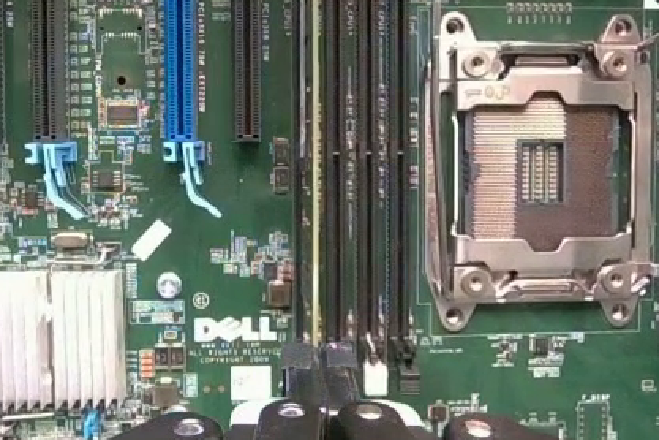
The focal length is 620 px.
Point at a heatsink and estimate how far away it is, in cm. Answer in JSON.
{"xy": [48, 336], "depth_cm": 19.3}
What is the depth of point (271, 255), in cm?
20.3
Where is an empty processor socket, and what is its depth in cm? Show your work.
Position in the image: (536, 171)
Opposite edges: (536, 43), (541, 301)
Apparent span = √((541 − 536)² + (301 − 43)²) = 258 px
True span ≈ 8.4 cm
Distance = focal length × true span / apparent span = 620 × 8.4 / 258 = 20.2 cm
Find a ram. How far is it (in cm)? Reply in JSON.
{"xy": [316, 98], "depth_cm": 19.9}
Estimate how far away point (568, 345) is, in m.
0.208
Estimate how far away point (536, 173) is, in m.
0.203
